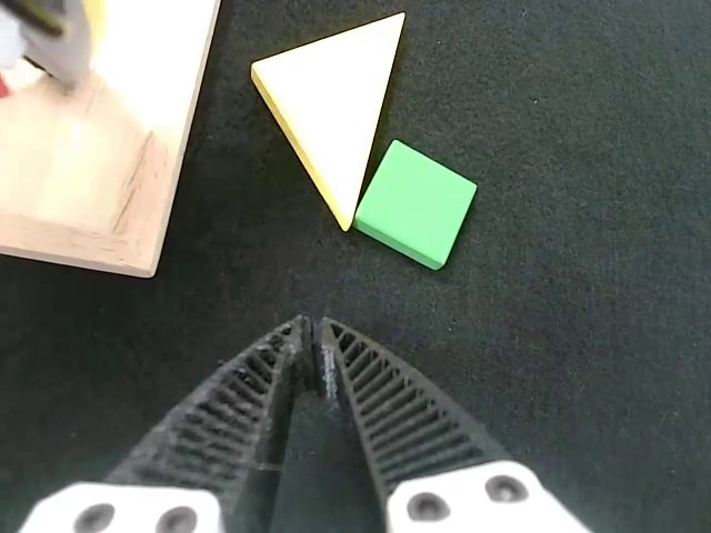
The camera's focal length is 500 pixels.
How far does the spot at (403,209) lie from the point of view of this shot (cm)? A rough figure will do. Looks like 17 centimeters.
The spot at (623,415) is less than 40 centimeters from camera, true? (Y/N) Y
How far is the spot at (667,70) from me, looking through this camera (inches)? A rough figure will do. About 9 inches from the camera.
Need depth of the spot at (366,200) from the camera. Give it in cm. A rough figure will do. The spot at (366,200) sits about 17 centimeters away.
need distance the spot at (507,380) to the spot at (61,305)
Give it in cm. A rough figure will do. 14 centimeters
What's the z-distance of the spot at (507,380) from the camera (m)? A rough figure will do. The depth is 0.17 meters.
